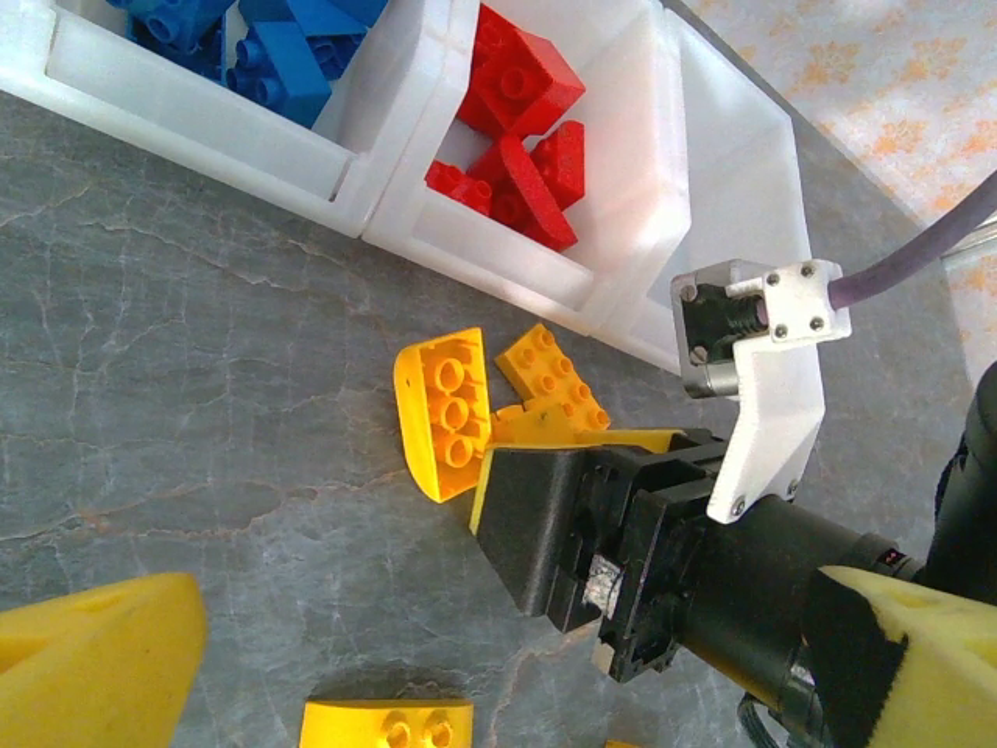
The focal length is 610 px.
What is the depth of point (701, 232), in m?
0.409
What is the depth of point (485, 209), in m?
0.286
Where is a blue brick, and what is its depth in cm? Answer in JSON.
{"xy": [278, 74], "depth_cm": 22.6}
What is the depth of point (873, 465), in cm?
49.3
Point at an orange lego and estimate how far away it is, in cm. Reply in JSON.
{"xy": [441, 385], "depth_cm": 23.9}
